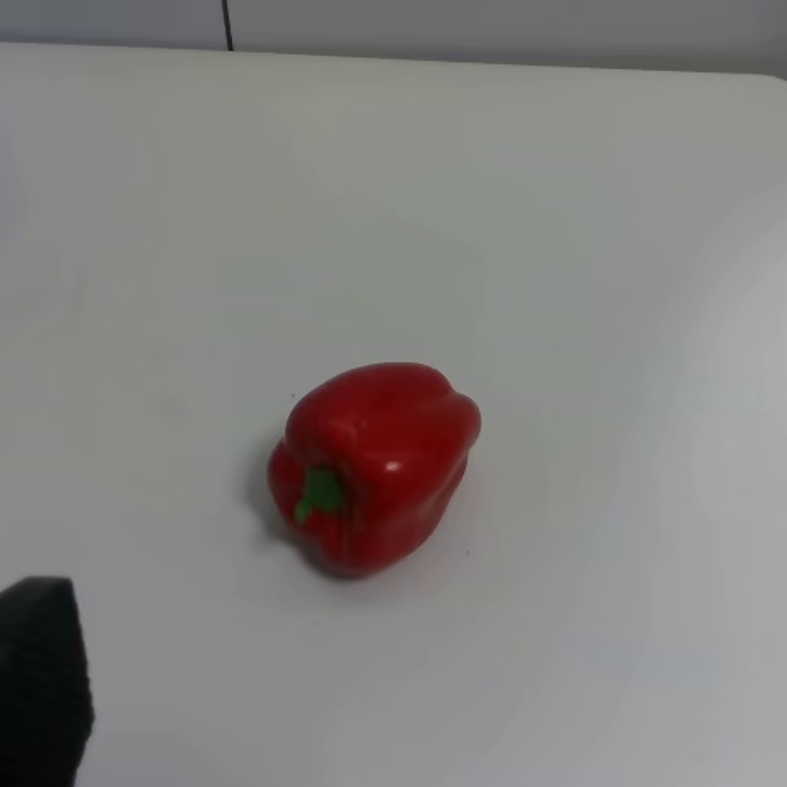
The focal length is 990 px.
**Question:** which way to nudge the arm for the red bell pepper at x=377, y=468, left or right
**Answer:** My answer: left.

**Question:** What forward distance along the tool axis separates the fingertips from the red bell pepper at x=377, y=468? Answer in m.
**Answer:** 0.231 m in the pointing direction.

